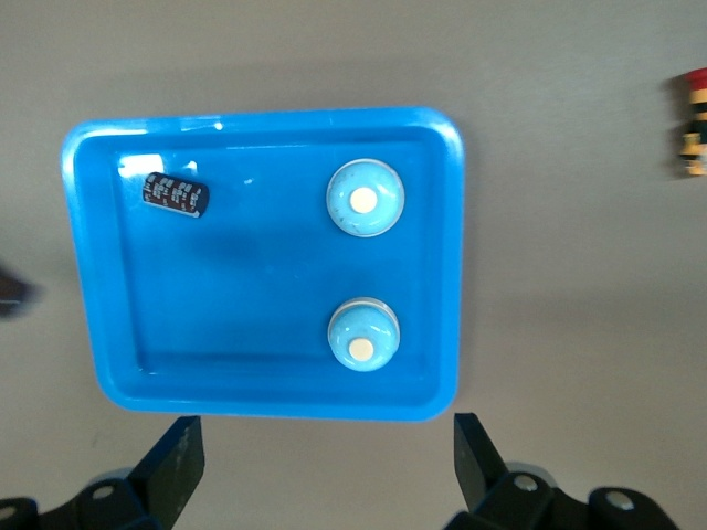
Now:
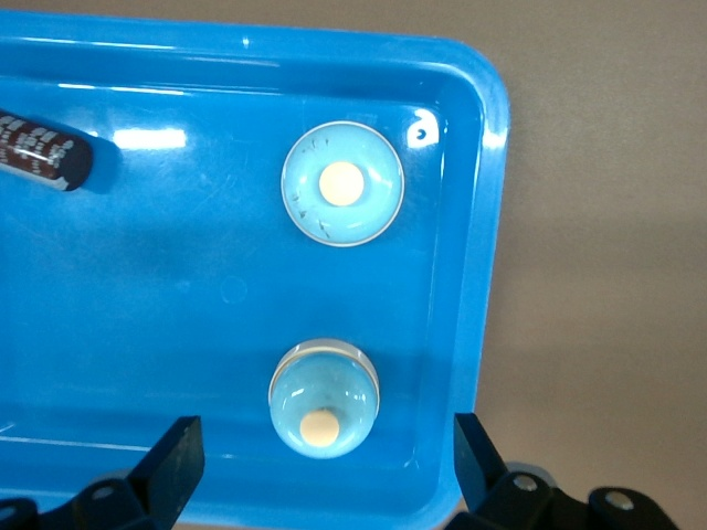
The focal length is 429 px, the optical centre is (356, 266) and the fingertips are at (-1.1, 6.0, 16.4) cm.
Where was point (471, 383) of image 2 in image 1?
[455, 323]
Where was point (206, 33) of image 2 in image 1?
[276, 117]
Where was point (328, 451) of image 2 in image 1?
[368, 365]
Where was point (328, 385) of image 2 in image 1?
[365, 324]
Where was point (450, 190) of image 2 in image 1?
[432, 197]
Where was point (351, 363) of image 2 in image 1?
[379, 311]
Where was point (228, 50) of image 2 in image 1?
[288, 125]
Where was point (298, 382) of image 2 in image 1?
[346, 324]
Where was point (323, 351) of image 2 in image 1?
[360, 304]
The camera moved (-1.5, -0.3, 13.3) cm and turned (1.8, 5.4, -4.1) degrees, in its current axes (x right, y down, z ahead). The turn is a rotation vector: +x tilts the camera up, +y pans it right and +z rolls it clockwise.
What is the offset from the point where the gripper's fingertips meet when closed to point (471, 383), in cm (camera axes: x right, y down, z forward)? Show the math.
Match in image 1: (455, 323)
Lens distortion: small
With the camera's turn undone = (455, 323) rotated by (-1.8, -5.4, 4.1) degrees = (409, 341)
Parallax in x = 409 − 471 = -62 px
Pixels from centre = 409 − 356 = 53 px
Depth = (focal length × move right − pixels from centre × move ahead) ÷ parallax = (429 × (-1.5) − 53 × 13.3) ÷ (-62) = (-643.5 − 704.9) ÷ (-62) = -1348.4 ÷ (-62) = 21.7 cm
Right of the camera = (x − centre x) × depth ÷ focal length = (471 − 356) × 21.7 ÷ 429 = 5.8 cm
Down from the camera = (y − centre y) × depth ÷ focal length = (383 − 266) × 21.7 ÷ 429 = 5.9 cm
From the fingertips = (right, down, depth) − fingertips = (5.8, 5.9, 21.7) − (-1.1, 6.0, 16.4) = (6.9, -0.1, 5.3) cm
Between the fingers? no
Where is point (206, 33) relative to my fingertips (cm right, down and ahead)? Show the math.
Match in image 1: (276, 117)
Lens distortion: small
With the camera's turn undone = (276, 117) rotated by (-1.8, -5.4, 4.1) degrees = (245, 122)
Parallax in y = 122 − 33 = 89 px
Pixels from centre = 122 − 266 = -144 px
Depth = (focal length × move down − pixels from centre × move ahead) ÷ parallax = (429 × (-0.3) − (-144) × 13.3) ÷ 89 = (-128.7 − (-1915.2)) ÷ 89 = 1786.5 ÷ 89 = 20.1 cm
Right of the camera ≈ -7.1 cm
Down from the camera ≈ -11.1 cm
From the fingertips = (right, down, depth) − fingertips = (-7.1, -11.1, 20.1) − (-1.1, 6.0, 16.4) = (-6.0, -17.1, 3.7) cm
Between the fingers? no
